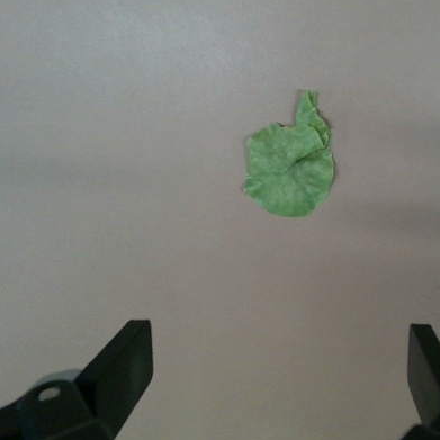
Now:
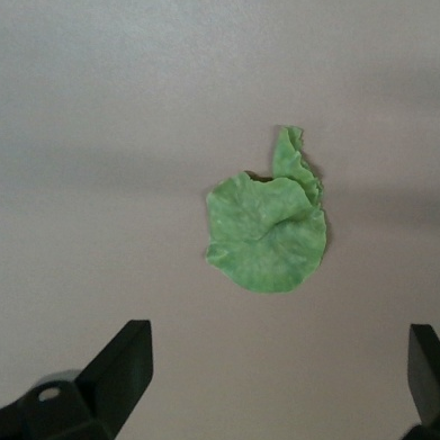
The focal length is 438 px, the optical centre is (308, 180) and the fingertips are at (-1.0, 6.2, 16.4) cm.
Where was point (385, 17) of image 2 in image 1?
[375, 13]
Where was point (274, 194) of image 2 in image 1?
[297, 136]
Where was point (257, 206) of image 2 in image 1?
[284, 146]
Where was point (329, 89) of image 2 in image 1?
[336, 63]
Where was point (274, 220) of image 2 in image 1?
[296, 156]
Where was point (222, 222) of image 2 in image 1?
[258, 159]
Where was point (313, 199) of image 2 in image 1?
[324, 142]
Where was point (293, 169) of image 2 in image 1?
[311, 119]
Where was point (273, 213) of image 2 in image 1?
[296, 151]
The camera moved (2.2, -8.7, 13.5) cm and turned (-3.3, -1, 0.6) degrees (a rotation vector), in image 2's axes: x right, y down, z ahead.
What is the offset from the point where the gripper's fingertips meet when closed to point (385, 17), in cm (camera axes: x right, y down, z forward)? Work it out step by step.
In image 1: (375, 13)
Lens distortion: small
Without the rotation = (375, 13) rotated by (3.3, 1, -0.6) degrees = (383, -18)
Parallax in y = -18 - 17 = -35 px
Pixels from centre = -18 - 180 = -198 px
Depth = (focal length * move down - pixels from centre * move ahead) / parallax = (438 * (-8.7) - (-198) * 13.5) / (-35) = (-3810.6 - (-2673)) / (-35) = -1137.6 / (-35) = 32.5 cm
Right of the camera = (x - centre x) * depth / focal length = (385 - 308) * 32.5 / 438 = 5.7 cm
Down from the camera = (y - centre y) * depth / focal length = (17 - 180) * 32.5 / 438 = -12.1 cm
Offset = (right, down, depth) - fingertips = (5.7, -12.1, 32.5) - (-1.0, 6.2, 16.4) = (6.7, -18.3, 16.1) cm
Would closing now pinch that exact spot? no
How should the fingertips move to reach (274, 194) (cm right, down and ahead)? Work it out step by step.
In image 1: (297, 136)
Lens distortion: small
Without the rotation = (297, 136) rotated by (3.3, 1, -0.6) degrees = (304, 110)
Parallax in y = 110 - 194 = -84 px
Pixels from centre = 110 - 180 = -70 px
Depth = (focal length * move down - pixels from centre * move ahead) / parallax = (438 * (-8.7) - (-70) * 13.5) / (-84) = (-3810.6 - (-945)) / (-84) = -2865.6 / (-84) = 34.1 cm
Right of the camera = (x - centre x) * depth / focal length = (274 - 308) * 34.1 / 438 = -2.6 cm
Down from the camera = (y - centre y) * depth / focal length = (194 - 180) * 34.1 / 438 = 1.1 cm
Offset = (right, down, depth) - fingertips = (-2.6, 1.1, 34.1) - (-1.0, 6.2, 16.4) = (-1.6, -5.1, 17.7) cm
Would closing now pinch that exact spot? no
